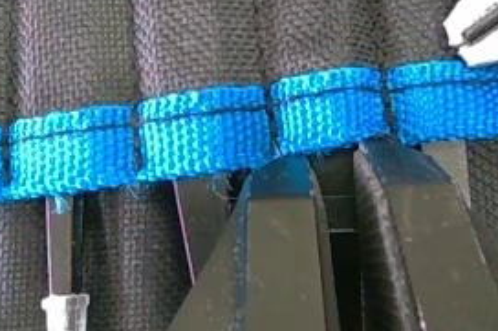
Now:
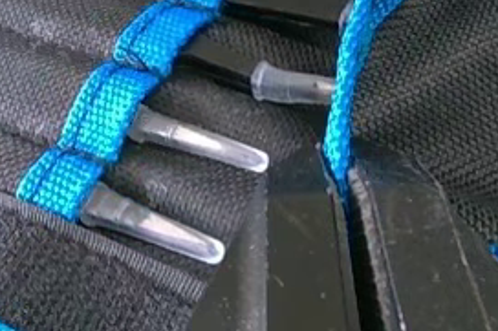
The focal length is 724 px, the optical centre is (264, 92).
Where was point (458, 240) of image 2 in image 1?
on the gripper
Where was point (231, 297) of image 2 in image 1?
on the gripper
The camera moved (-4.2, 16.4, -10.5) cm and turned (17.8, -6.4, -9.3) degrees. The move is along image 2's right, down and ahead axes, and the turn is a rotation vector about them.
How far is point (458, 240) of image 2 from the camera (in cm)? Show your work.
Match in image 1: it moves with the camera, so can't triangulate
Estimated depth ≈ 7.0 cm
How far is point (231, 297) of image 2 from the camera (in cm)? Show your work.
Match in image 1: it moves with the camera, so can't triangulate
Estimated depth ≈ 6.6 cm
